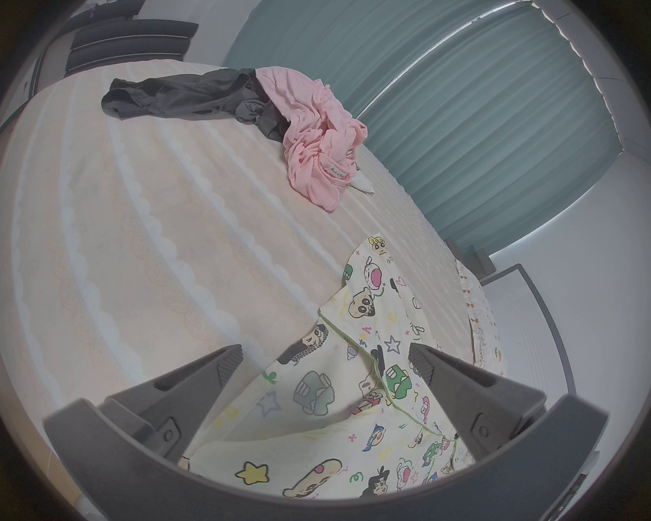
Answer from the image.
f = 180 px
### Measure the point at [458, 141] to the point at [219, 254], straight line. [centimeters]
The distance is about 156.0 centimeters.

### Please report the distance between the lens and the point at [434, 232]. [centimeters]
It's 101.6 centimeters away.

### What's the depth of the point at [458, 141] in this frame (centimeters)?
Roughly 91.2 centimeters.

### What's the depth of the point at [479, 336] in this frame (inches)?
21.5 inches or so.

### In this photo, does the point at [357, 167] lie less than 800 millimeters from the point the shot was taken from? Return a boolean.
True

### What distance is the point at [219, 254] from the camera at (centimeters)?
15.5 centimeters.

